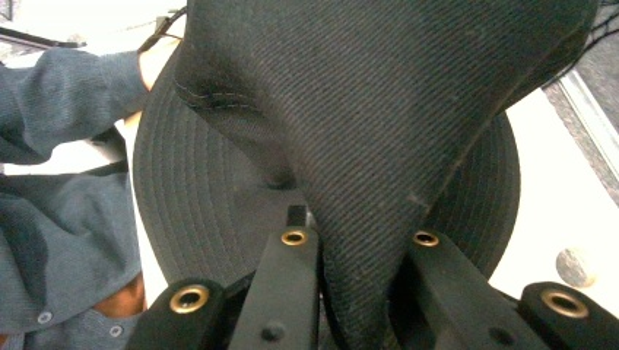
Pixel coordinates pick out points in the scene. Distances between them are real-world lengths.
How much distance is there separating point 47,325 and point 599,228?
2.152 feet

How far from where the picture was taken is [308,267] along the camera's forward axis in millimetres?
68

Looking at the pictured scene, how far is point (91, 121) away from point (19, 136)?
0.093m

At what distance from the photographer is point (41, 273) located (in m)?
0.371

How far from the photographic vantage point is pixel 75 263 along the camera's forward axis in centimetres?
38.6

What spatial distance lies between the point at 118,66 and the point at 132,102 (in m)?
0.049

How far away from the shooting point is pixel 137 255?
422mm

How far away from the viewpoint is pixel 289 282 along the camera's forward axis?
0.208 ft

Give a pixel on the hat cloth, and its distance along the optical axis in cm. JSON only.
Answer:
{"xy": [380, 131], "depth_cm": 6.1}

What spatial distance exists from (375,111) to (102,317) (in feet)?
1.458

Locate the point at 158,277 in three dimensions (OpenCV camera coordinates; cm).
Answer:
(-19.0, 13.0, 39.8)

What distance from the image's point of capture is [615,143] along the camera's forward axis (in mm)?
407

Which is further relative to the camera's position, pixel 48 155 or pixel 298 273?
pixel 48 155

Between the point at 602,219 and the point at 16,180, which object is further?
the point at 16,180

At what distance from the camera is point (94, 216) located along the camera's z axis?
437 mm

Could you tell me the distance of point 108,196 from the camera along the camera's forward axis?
0.461 m

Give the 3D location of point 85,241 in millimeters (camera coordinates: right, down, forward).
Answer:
(-286, 86, 403)

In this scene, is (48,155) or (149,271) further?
(48,155)
